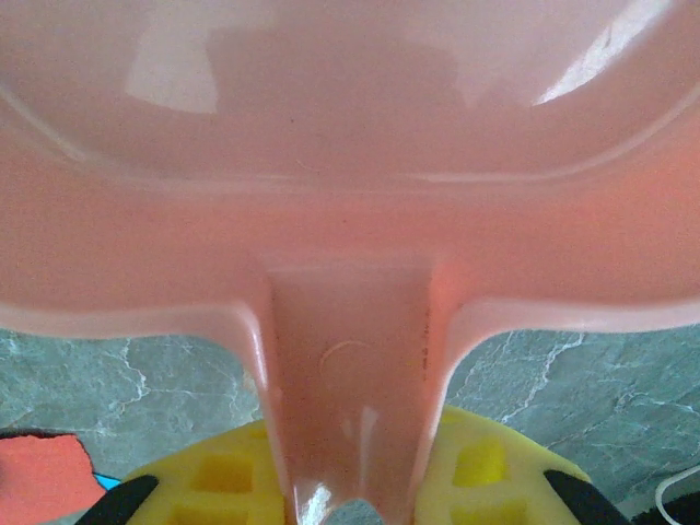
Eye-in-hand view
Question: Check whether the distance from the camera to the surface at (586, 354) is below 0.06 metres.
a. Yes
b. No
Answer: b.

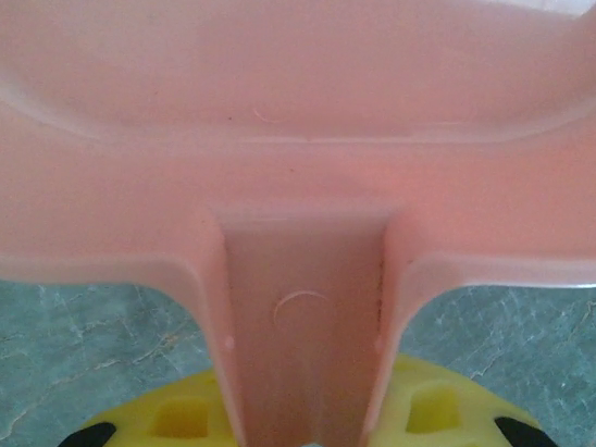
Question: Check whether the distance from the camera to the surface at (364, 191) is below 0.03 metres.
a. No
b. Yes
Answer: a.

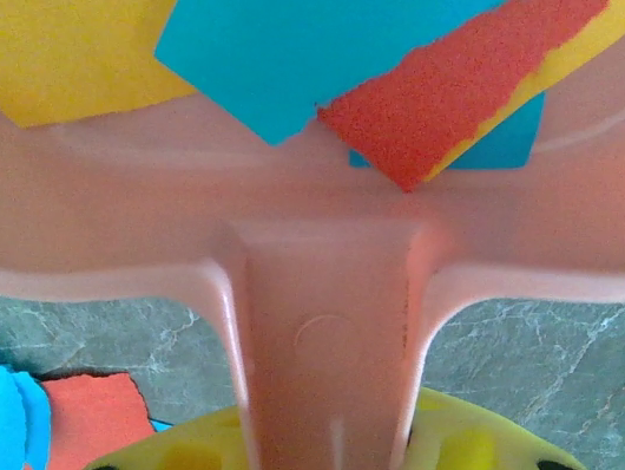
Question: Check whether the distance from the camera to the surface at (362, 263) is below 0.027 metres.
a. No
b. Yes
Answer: a.

